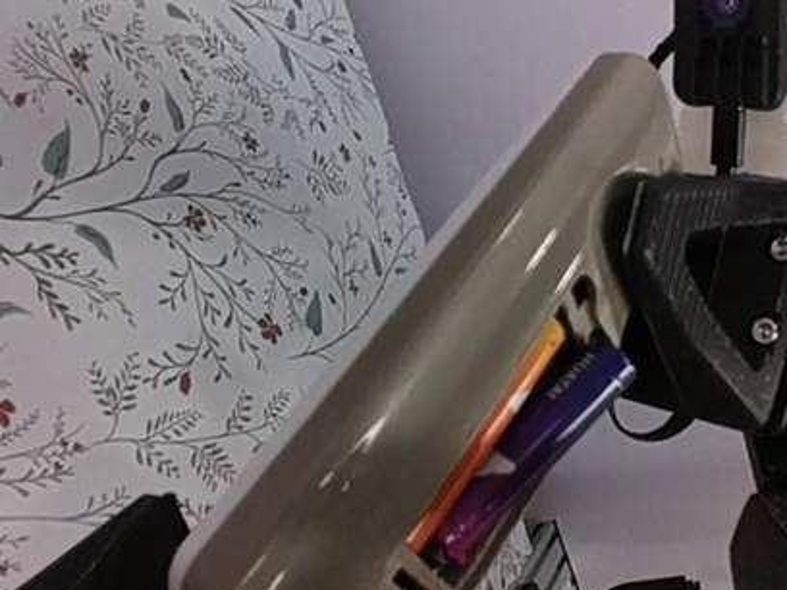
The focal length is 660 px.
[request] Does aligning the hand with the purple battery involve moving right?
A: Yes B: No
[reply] A: Yes
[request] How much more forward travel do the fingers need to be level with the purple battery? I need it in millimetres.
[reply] 15mm.
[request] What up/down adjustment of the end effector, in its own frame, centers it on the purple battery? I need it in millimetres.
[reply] Up 16mm.
